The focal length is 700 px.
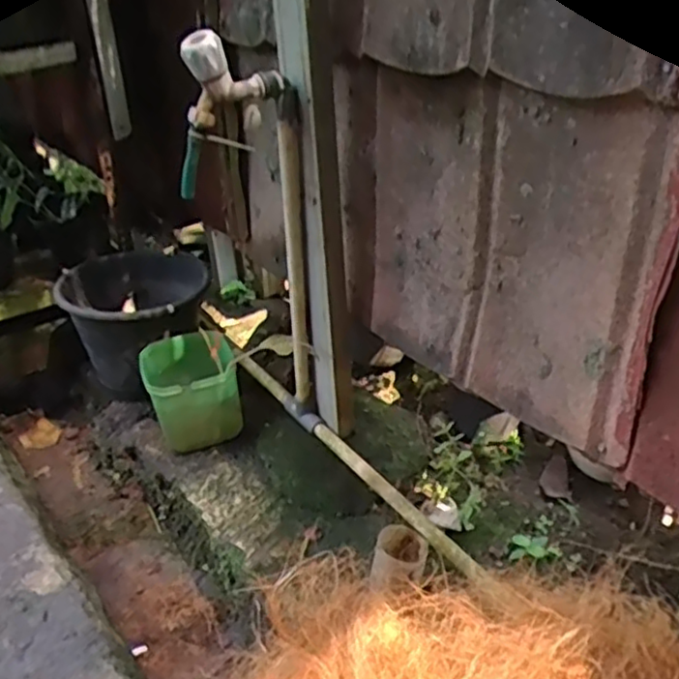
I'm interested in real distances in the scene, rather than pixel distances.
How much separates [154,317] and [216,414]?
0.188m

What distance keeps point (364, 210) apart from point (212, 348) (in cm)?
33.1

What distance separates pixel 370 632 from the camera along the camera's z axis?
0.715 m

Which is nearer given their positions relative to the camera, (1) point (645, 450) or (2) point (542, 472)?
(1) point (645, 450)

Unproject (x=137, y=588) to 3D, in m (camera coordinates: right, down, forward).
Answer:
(-0.323, 0.399, 1.124)

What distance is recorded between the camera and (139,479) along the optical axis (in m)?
1.210

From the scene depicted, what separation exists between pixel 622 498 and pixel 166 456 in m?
0.708

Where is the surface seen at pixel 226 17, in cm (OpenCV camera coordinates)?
(-16.7, -47.6, 103.9)

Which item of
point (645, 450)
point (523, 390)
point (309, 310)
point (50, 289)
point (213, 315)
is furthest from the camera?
point (213, 315)

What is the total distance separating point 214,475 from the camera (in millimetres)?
1117

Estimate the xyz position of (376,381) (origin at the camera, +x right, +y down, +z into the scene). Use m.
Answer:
(0.065, 0.074, 1.232)

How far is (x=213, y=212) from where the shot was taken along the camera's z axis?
1263 millimetres

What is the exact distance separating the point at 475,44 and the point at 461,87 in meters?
0.065

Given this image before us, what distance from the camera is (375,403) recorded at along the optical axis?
116.8cm

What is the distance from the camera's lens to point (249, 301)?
1454mm

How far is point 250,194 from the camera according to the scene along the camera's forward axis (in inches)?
45.19

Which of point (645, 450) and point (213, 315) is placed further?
point (213, 315)

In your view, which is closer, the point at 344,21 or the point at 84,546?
the point at 344,21

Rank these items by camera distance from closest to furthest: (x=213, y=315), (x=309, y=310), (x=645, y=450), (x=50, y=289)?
(x=645, y=450)
(x=309, y=310)
(x=50, y=289)
(x=213, y=315)

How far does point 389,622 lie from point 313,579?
0.300 feet

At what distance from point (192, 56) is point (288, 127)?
0.150 m

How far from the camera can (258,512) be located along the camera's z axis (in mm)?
1056

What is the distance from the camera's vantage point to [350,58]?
87.2cm
